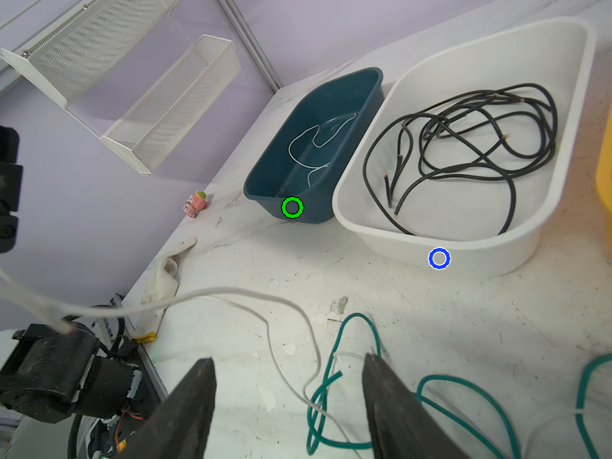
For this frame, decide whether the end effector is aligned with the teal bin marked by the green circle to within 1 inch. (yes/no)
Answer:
no
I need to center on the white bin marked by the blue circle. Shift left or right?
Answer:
right
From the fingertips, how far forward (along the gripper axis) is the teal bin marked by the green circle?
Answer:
approx. 9.1 inches
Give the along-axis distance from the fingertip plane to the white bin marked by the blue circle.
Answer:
approx. 3.9 inches
